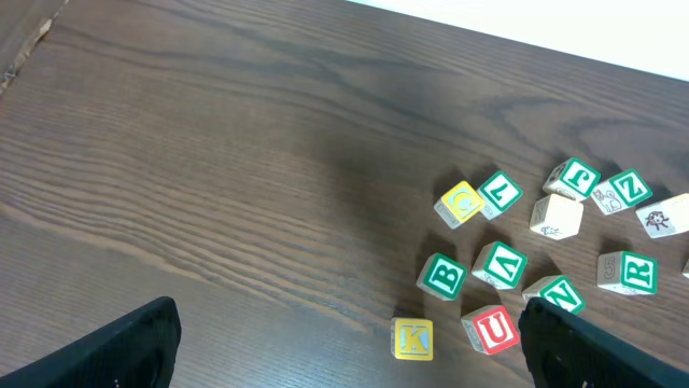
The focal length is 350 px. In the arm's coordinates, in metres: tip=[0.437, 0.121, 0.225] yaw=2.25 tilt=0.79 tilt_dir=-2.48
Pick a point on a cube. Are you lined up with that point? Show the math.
Cube: at (493, 335)
Going straight down, the gripper lands at: (342, 316)
Offset right in the picture ≈ 0.122 m
Offset up in the picture ≈ -0.015 m
Picture right, in the arm's axes = (cos(yaw), sin(yaw)) = (cos(2.25), sin(2.25)) = (-0.628, 0.778)
Picture up, in the arm's axes = (-sin(yaw), cos(yaw)) = (-0.778, -0.628)
Move = offset right × picture right + offset up × picture up = 0.122 × (-0.628, 0.778) + (-0.015) × (-0.778, -0.628) = (-0.065, 0.104) m
Goal = tip + move = (0.437, 0.121) + (-0.065, 0.104) = (0.372, 0.225) m
Distance to move = √((-0.065)² + 0.104²) = 0.123 m
Lined up (within 0.02 m)? 0.123 ≥ 0.02, so no
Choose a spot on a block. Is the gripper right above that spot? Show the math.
Block: at (501, 260)
Going straight down, the gripper lands at: (342, 316)
Offset right in the picture ≈ 0.135 m
Offset up in the picture ≈ 0.046 m
Picture right, in the arm's axes = (cos(yaw), sin(yaw)) = (cos(2.25), sin(2.25)) = (-0.628, 0.778)
Picture up, in the arm's axes = (-sin(yaw), cos(yaw)) = (-0.778, -0.628)
Move = offset right × picture right + offset up × picture up = 0.135 × (-0.628, 0.778) + 0.046 × (-0.778, -0.628) = (-0.121, 0.076) m
Goal = tip + move = (0.437, 0.121) + (-0.121, 0.076) = (0.316, 0.197) m
Distance to move = √((-0.121)² + 0.076²) = 0.143 m
Lined up (within 0.02 m)? 0.143 ≥ 0.02, so no
